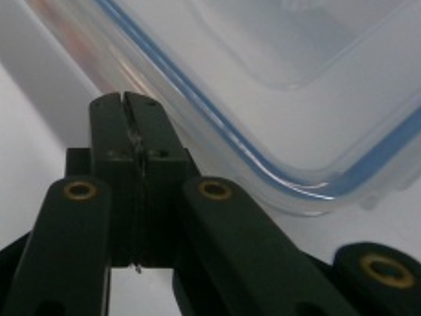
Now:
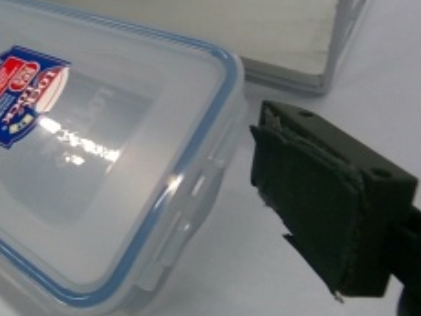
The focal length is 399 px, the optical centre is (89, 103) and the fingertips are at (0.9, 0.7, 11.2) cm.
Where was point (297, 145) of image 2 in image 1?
out of view
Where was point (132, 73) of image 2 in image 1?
out of view
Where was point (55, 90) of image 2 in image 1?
out of view
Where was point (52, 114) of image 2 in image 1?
out of view
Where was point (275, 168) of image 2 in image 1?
out of view
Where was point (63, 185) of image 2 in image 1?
[286, 33]
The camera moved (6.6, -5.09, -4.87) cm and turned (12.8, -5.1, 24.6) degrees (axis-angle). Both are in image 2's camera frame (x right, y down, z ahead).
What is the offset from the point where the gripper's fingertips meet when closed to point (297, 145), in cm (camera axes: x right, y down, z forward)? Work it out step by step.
Match in image 1: out of view, so can't triangulate
Estimated depth ≈ 8.3 cm
Right of the camera = (x - centre x) * depth / focal length = (297 - 89) * 8.3 / 399 = 4.3 cm
Down from the camera = (y - centre y) * depth / focal length = (145 - 103) * 8.3 / 399 = 0.9 cm
Offset = (right, down, depth) - fingertips = (4.3, 0.9, 8.3) - (0.9, 0.7, 11.2) = (3.4, 0.2, -2.9) cm
If I closed now, would that point be between the fingertips? maybe
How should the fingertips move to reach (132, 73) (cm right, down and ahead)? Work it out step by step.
Match in image 1: out of view, so can't triangulate
Estimated depth ≈ 17.7 cm
Right of the camera = (x - centre x) * depth / focal length = (132 - 89) * 17.7 / 399 = 1.9 cm
Down from the camera = (y - centre y) * depth / focal length = (73 - 103) * 17.7 / 399 = -1.3 cm
Offset = (right, down, depth) - fingertips = (1.9, -1.3, 17.7) - (0.9, 0.7, 11.2) = (1.0, -2.0, 6.5) cm
If I closed now, would that point be between the fingertips? no
